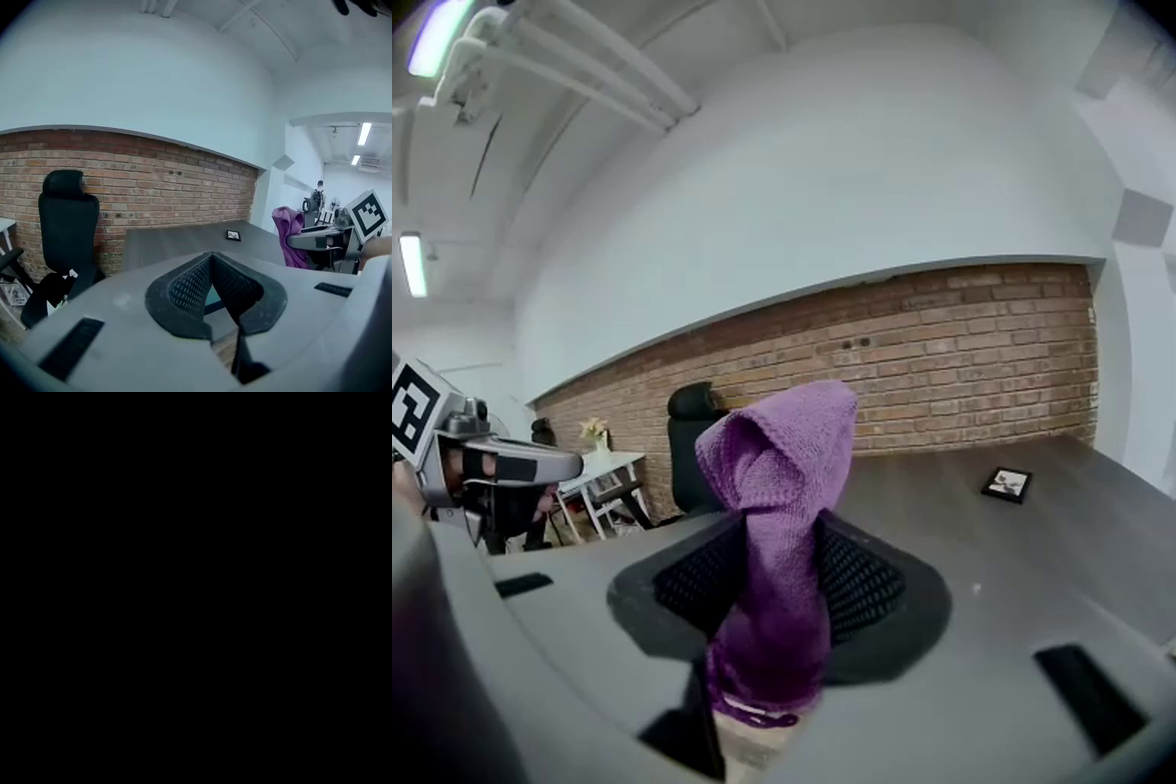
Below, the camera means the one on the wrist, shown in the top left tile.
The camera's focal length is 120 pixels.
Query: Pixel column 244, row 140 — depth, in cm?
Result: 102.4
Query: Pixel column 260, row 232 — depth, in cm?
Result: 96.3
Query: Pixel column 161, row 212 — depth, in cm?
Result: 93.1
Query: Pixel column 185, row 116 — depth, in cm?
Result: 73.9
